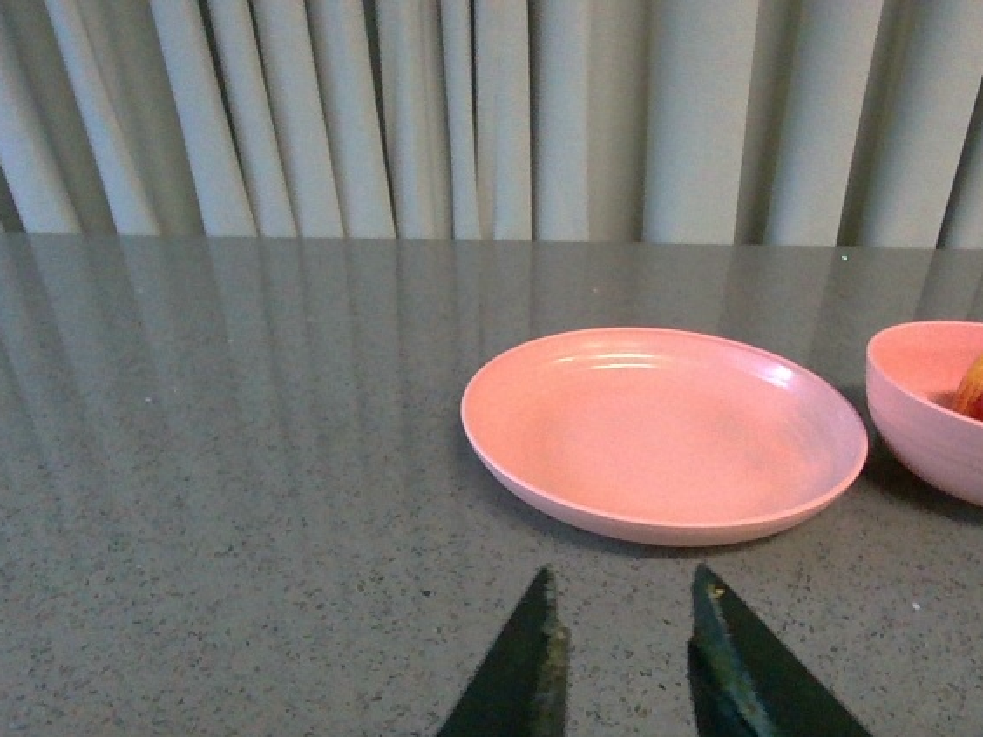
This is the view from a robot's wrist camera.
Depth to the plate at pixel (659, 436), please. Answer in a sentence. Seen from the camera, the plate at pixel (659, 436) lies at a depth of 365mm.
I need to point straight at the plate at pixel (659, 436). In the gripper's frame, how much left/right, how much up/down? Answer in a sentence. The sideways and vertical offset from the gripper's axis to the plate at pixel (659, 436) is 50mm right and 117mm down.
